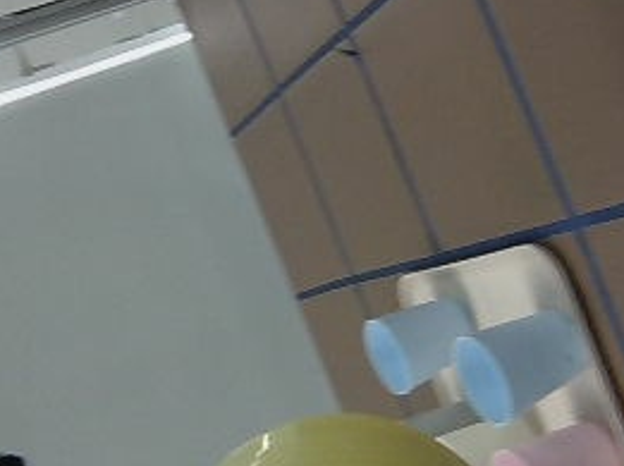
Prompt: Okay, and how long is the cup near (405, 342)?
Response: Somewhere around 4.0 inches.

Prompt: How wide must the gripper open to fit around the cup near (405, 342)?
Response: roughly 2.5 inches

